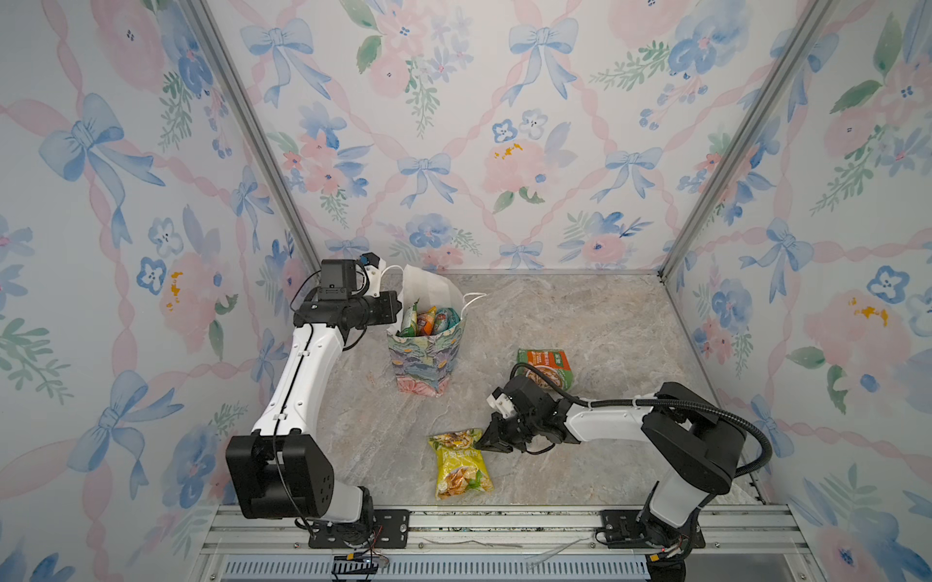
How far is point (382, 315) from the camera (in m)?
0.73
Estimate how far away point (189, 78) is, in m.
0.70
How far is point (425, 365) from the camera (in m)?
0.83
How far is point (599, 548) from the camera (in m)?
0.74
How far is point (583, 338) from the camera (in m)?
1.07
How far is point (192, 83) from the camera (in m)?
0.71
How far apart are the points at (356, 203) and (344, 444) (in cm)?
66.5
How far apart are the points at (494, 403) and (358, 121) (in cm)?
76.2
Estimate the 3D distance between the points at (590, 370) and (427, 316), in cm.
46.9
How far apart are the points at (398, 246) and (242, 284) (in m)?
0.47
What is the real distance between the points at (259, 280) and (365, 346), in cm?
32.2
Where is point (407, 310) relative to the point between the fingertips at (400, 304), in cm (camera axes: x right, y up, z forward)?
0.8, -1.3, 5.6
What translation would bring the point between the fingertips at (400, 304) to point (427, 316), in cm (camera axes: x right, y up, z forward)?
5.3, -2.9, 7.4
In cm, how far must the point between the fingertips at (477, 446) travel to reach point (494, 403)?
10.7
